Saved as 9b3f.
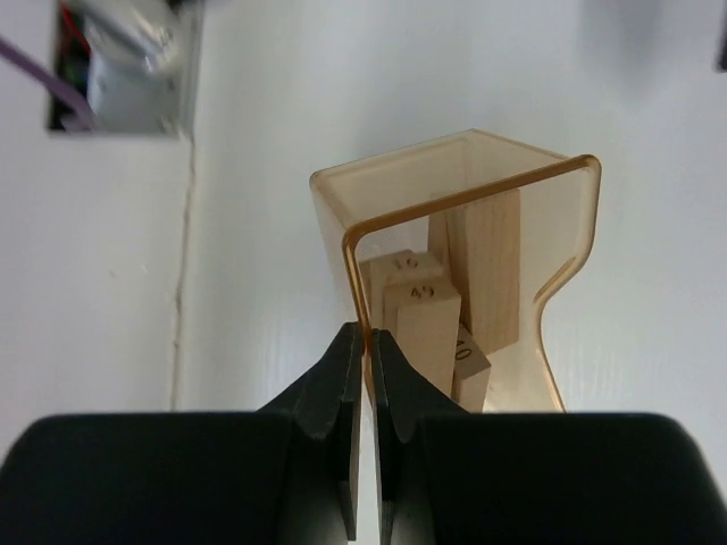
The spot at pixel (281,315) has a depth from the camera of thirty-three centimetres.
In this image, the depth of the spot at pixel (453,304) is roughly seventeen centimetres.
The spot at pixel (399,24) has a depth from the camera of thirty-one centimetres.
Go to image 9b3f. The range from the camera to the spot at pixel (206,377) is thirty-four centimetres.
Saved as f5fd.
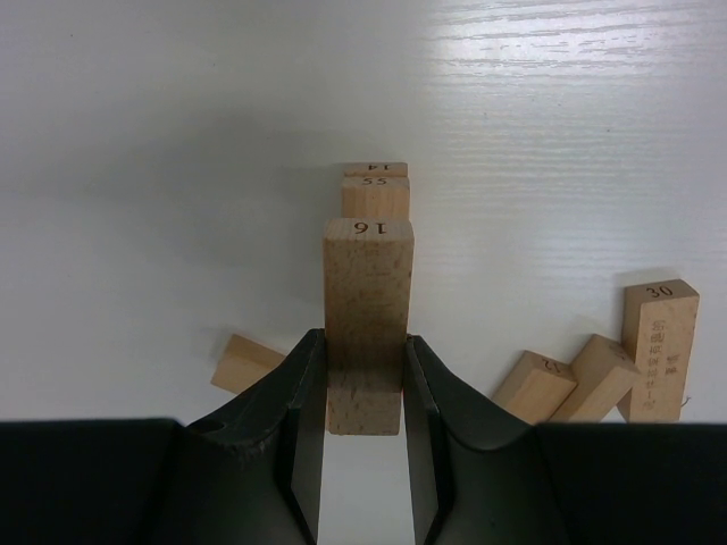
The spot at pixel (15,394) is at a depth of twenty-five centimetres.
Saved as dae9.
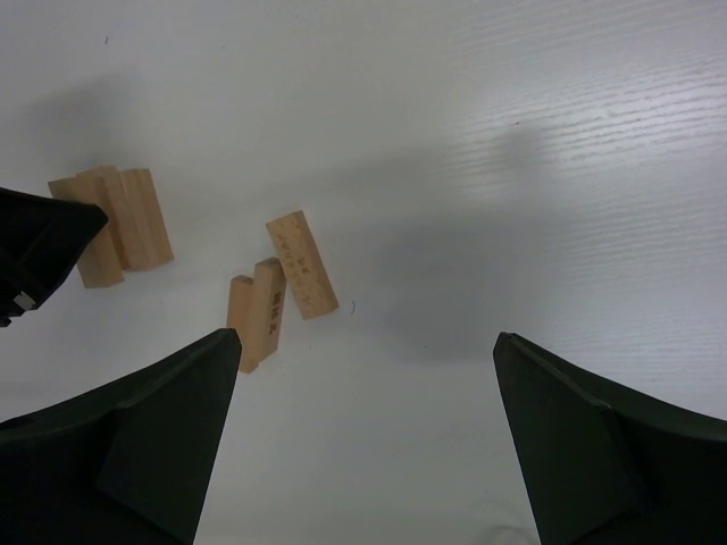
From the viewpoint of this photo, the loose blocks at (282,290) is thirty-three centimetres away.
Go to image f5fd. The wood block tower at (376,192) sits fifteen centimetres from the camera.
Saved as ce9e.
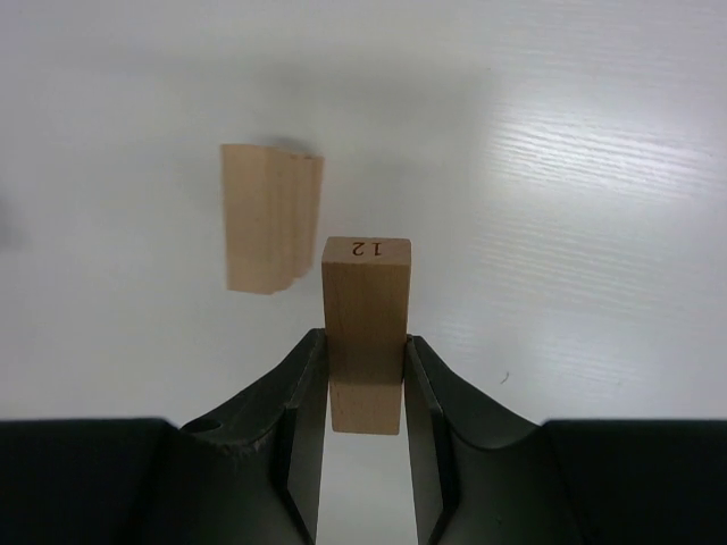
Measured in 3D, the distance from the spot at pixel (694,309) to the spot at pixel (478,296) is thirteen centimetres.
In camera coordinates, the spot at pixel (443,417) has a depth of eight centimetres.
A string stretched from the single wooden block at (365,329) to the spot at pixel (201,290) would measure twenty-four centimetres.
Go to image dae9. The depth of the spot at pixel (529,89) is twenty-five centimetres.
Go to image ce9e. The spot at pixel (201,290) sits thirty-four centimetres from the camera.
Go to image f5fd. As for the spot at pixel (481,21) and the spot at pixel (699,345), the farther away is the spot at pixel (699,345).
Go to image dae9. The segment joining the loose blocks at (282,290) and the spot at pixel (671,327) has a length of twenty-five centimetres.
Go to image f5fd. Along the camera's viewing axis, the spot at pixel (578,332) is twenty-one centimetres out.
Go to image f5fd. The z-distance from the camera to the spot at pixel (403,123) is seventeen centimetres.
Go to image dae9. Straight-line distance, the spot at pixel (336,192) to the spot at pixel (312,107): six centimetres.
